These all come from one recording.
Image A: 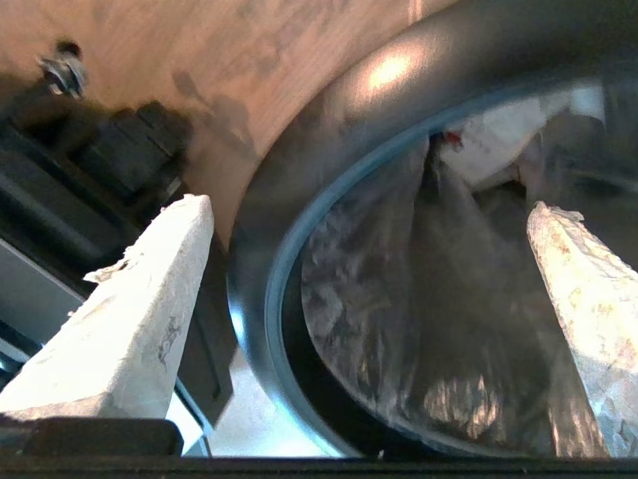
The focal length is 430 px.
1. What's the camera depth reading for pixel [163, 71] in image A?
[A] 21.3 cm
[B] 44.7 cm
[B]
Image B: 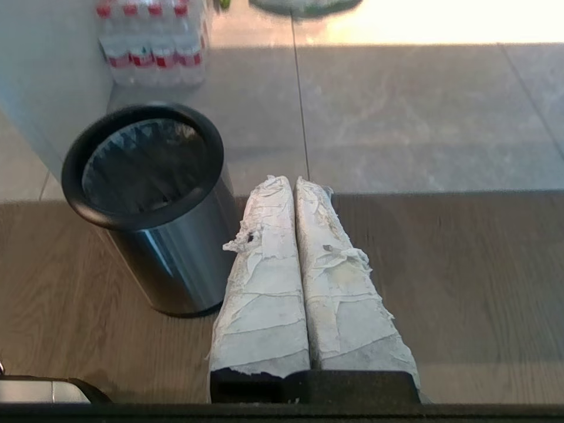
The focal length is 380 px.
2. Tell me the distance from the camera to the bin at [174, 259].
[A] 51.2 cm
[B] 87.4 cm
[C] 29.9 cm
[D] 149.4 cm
[A]
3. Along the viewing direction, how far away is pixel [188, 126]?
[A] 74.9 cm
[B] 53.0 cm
[B]
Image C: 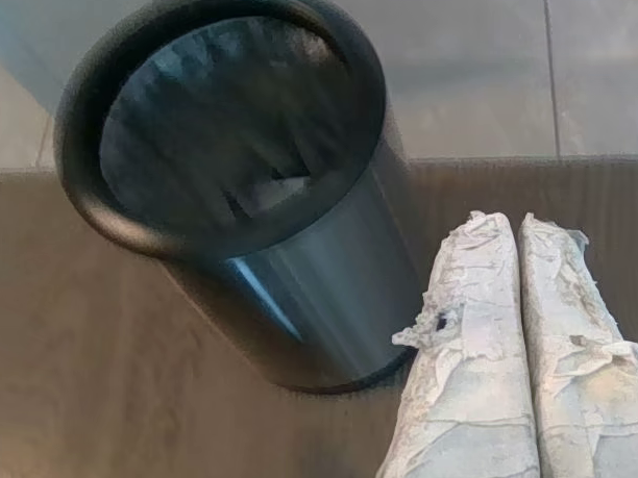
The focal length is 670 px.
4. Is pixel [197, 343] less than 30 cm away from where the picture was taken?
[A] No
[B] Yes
[A]
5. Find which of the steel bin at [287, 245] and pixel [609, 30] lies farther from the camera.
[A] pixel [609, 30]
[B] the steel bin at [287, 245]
[A]
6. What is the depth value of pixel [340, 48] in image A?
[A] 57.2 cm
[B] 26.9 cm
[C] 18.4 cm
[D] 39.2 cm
[D]
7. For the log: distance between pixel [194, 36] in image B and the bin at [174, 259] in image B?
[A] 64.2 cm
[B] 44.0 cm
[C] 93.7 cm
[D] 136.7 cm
[A]
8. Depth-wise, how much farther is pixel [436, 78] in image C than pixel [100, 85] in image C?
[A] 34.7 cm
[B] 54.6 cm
[A]
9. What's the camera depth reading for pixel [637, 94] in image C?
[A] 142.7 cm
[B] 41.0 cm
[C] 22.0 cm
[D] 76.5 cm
[D]
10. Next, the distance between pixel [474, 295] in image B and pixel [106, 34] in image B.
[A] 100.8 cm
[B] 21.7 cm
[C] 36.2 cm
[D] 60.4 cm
[A]
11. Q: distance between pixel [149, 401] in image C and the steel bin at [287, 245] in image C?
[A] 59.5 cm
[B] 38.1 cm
[B]
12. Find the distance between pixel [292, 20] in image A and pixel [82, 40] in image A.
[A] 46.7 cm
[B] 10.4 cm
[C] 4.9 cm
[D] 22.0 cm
[D]
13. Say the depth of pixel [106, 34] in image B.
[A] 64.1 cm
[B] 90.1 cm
[B]
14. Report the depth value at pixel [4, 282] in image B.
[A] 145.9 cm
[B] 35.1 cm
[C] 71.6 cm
[C]
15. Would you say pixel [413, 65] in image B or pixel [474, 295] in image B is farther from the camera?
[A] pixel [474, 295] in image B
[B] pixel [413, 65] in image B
[B]
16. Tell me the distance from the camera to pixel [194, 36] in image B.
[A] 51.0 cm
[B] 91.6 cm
[B]
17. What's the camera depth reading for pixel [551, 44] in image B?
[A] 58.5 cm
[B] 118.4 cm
[B]
